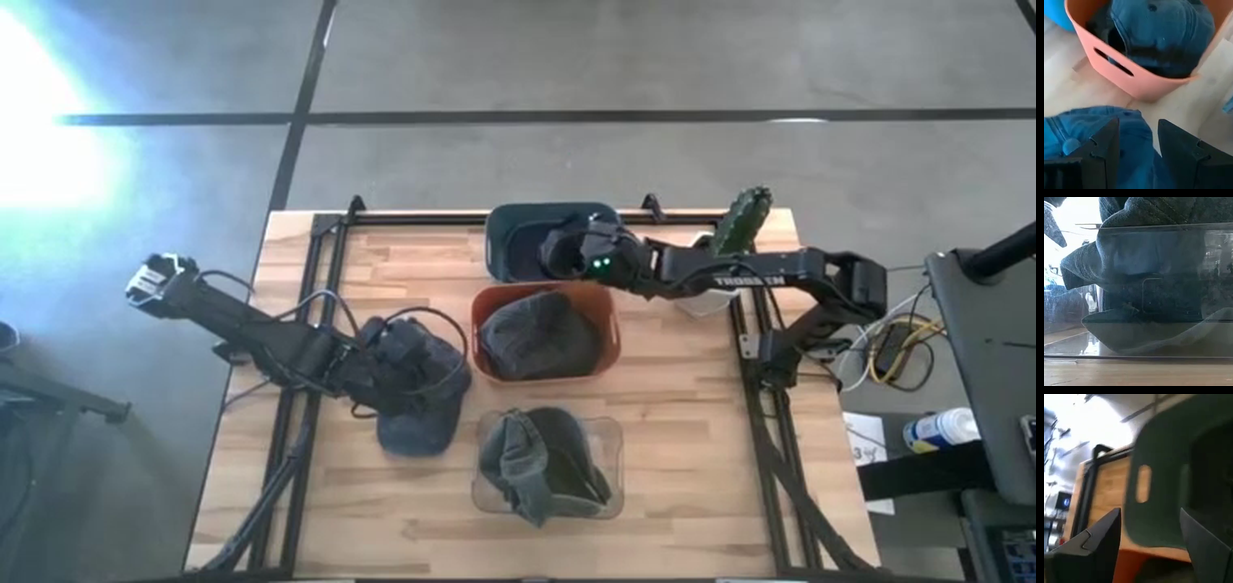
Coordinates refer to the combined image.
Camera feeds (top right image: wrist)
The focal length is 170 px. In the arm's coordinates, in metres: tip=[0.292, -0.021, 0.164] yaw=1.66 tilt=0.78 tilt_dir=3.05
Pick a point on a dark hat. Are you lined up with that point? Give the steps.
Dark hat: at (1160, 31)
Going straight down, the gripper lands at: (1113, 153)
Offset right in the image: about 0.032 m
Offset up in the image: about 0.109 m
Image right, in the arm's axes = (cos(yaw), sin(yaw)) = (cos(1.66), sin(1.66)) = (-0.089, 0.996)
Image up, in the arm's axes = (-sin(yaw), cos(yaw)) = (-0.996, -0.089)
Move = offset right * image right + offset up * image up = 0.032 * (-0.089, 0.996) + 0.109 * (-0.996, -0.089) = (-0.111, 0.022) m
New position = tip + move = (0.292, -0.021) + (-0.111, 0.022) = (0.181, 0.001) m
Distance to move = sqrt((-0.111)^2 + 0.022^2) = 0.113 m
Lined up (within 0.02 m)? 0.113 >= 0.02, so no
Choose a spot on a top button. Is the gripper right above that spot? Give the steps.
Top button: at (1070, 147)
Going straight down, the gripper lands at: (1113, 153)
Offset right in the image: about -0.054 m
Offset up in the image: about -0.005 m, ignoring height (the point only appears above the landing spot because of the viewpoint)
Image right, in the arm's axes = (cos(yaw), sin(yaw)) = (cos(1.66), sin(1.66)) = (-0.089, 0.996)
Image up, in the arm's axes = (-sin(yaw), cos(yaw)) = (-0.996, -0.089)
Move = offset right * image right + offset up * image up = -0.054 * (-0.089, 0.996) + (-0.005) * (-0.996, -0.089) = (0.010, -0.053) m
New position = tip + move = (0.292, -0.021) + (0.010, -0.053) = (0.302, -0.074) m
Distance to move = sqrt(0.010^2 + (-0.053)^2) = 0.054 m
Lined up (within 0.02 m)? 0.054 >= 0.02, so no
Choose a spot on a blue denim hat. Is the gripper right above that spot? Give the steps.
Blue denim hat: at (1061, 137)
Going straight down, the gripper lands at: (1113, 153)
Offset right in the image: about -0.064 m
Offset up in the image: about 0.006 m
Image right, in the arm's axes = (cos(yaw), sin(yaw)) = (cos(1.66), sin(1.66)) = (-0.089, 0.996)
Image up, in the arm's axes = (-sin(yaw), cos(yaw)) = (-0.996, -0.089)
Move = offset right * image right + offset up * image up = -0.064 * (-0.089, 0.996) + 0.006 * (-0.996, -0.089) = (0.000, -0.064) m
New position = tip + move = (0.292, -0.021) + (0.000, -0.064) = (0.292, -0.085) m
Distance to move = sqrt(0.000^2 + (-0.064)^2) = 0.064 m
Lined up (within 0.02 m)? 0.064 >= 0.02, so no
